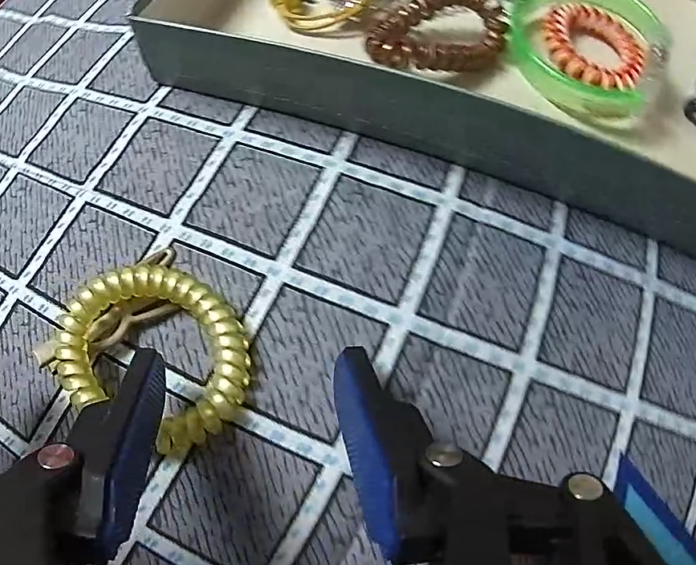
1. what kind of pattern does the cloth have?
a grid of pale lines on grey
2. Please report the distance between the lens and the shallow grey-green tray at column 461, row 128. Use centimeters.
14.6 cm.
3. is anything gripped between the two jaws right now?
no, nothing is gripped
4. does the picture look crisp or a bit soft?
it's a bit soft and grainy, but things are still easy to make out.
